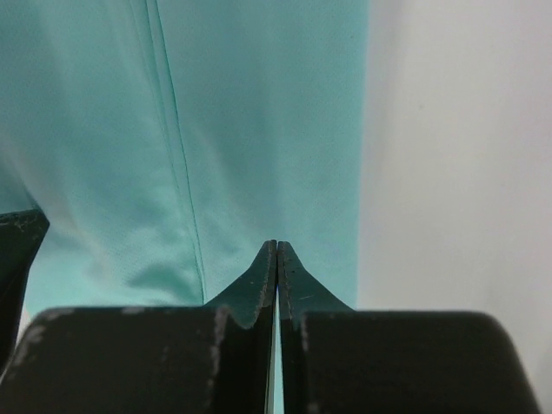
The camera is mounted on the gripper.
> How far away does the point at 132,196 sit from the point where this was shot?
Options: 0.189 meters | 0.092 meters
0.189 meters
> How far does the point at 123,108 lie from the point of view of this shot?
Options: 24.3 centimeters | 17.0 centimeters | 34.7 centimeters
17.0 centimeters
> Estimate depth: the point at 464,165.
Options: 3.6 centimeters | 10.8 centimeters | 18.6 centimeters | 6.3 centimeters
18.6 centimeters
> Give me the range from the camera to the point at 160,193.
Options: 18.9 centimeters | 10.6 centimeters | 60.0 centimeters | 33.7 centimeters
18.9 centimeters
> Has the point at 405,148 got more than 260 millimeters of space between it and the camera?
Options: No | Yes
No
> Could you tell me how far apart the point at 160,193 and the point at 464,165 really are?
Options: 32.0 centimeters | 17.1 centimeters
17.1 centimeters
